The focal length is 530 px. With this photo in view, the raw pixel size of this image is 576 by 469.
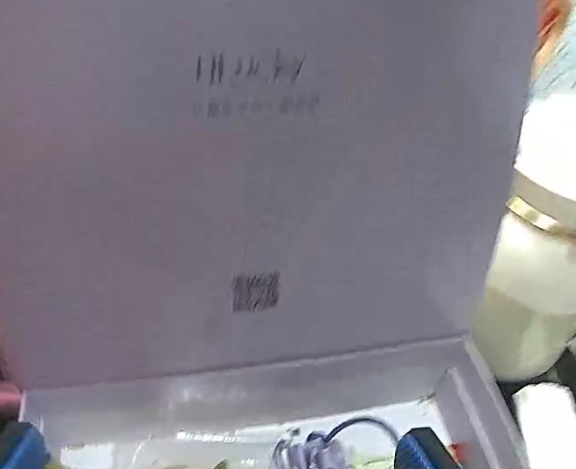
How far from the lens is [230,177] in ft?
0.58

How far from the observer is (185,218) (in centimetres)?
18.1

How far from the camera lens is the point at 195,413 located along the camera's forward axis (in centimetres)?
23.9

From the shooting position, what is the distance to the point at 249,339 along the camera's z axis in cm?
21.9

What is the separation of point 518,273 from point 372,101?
120mm

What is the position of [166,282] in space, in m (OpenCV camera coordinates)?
(-0.045, 0.018, 0.193)

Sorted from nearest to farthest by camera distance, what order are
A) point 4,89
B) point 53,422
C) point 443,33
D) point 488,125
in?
point 4,89
point 443,33
point 488,125
point 53,422

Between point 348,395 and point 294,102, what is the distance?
15.5 cm

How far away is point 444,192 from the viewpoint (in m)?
0.20

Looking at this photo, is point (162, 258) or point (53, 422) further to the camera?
point (53, 422)

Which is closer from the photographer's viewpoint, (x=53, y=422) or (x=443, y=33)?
(x=443, y=33)

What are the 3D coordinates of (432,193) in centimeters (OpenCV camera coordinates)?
(5.5, -1.6, 19.8)

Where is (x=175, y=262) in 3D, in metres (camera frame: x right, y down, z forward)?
(-0.041, 0.010, 0.189)

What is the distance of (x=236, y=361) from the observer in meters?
0.23

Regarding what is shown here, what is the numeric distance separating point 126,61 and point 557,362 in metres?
0.31

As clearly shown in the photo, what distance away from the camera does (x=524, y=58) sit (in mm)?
174

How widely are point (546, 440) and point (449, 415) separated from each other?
0.189 feet

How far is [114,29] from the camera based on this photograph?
0.463ft

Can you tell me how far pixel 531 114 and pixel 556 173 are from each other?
3.3 cm

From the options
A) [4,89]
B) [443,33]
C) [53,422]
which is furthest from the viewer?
[53,422]

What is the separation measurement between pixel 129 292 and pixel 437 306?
0.441 feet

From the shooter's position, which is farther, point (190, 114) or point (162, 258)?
point (162, 258)

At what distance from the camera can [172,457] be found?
24.4 cm
